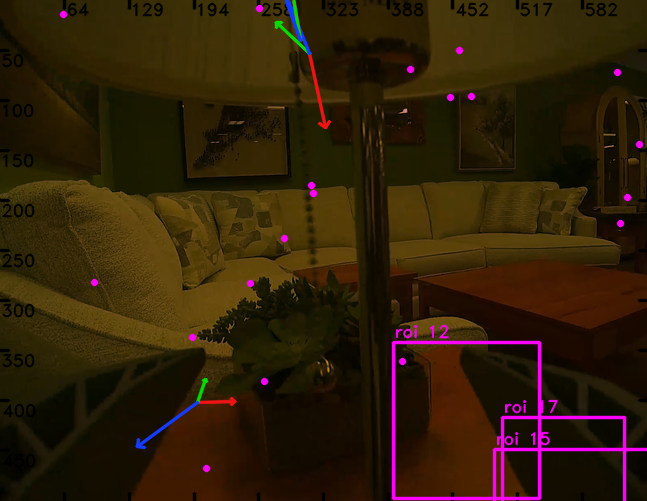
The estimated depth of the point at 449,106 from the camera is 320 cm.
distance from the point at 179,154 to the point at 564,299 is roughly 231 cm
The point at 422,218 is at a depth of 289 cm.
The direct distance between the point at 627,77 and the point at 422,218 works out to 349 cm.
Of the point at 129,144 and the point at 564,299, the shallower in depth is the point at 564,299.
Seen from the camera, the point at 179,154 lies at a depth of 256 cm.
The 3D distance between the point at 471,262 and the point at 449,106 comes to 151 cm.
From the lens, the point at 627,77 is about 403 cm away.
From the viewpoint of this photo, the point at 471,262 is 240 cm away.
